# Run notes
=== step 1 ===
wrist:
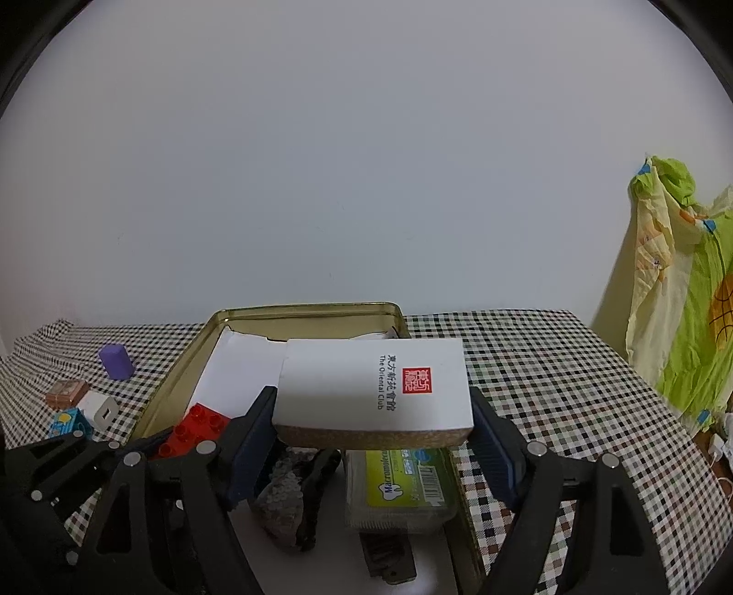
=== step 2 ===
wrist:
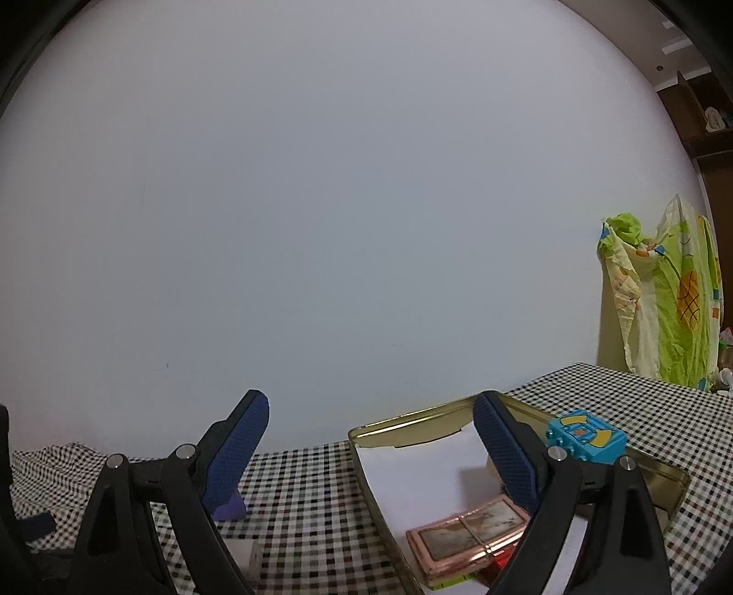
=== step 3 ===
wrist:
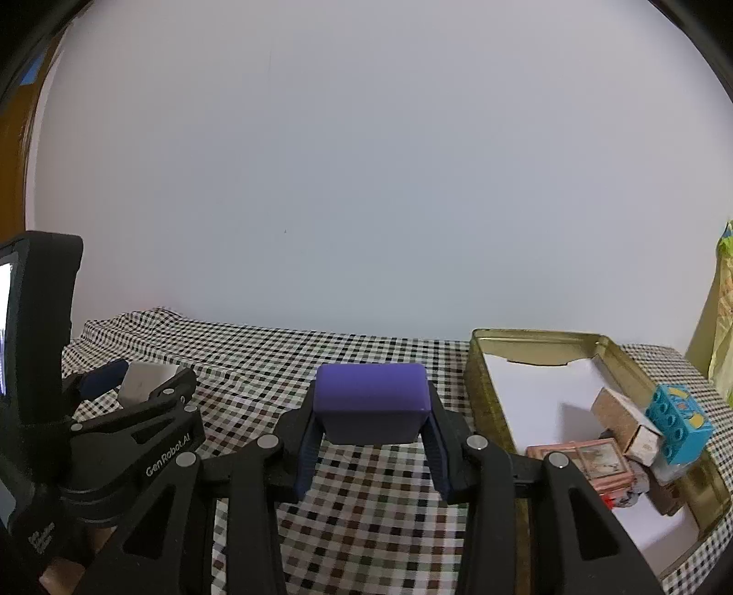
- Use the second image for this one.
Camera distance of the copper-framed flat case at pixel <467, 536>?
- 12.1 centimetres.
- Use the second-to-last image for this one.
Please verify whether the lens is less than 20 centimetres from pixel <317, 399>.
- No.
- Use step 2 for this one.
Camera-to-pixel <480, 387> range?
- 43.5 centimetres.
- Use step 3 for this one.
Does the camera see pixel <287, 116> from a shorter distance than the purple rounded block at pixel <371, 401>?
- No.
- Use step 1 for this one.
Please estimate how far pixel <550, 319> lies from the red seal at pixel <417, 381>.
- 38.1 centimetres.
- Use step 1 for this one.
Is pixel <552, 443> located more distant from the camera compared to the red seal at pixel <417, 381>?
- Yes.
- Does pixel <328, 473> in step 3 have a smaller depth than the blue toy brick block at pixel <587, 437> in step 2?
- No.
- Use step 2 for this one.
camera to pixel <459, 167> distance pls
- 39.5 centimetres.
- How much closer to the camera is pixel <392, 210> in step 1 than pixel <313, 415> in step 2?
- 5.7 centimetres.
